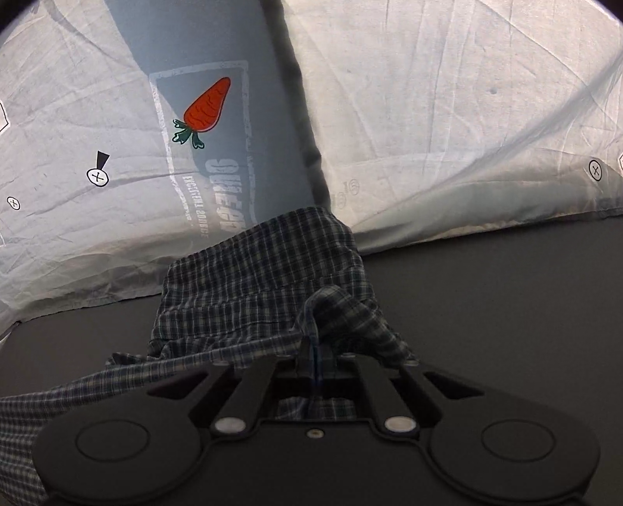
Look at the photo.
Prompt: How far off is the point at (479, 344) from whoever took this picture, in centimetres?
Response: 19.1 centimetres, roughly.

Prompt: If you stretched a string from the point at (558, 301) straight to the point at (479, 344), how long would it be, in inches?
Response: 3.8 inches or so.

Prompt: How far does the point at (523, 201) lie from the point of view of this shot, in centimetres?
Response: It's 24.7 centimetres away.

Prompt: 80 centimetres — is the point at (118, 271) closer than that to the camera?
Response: Yep

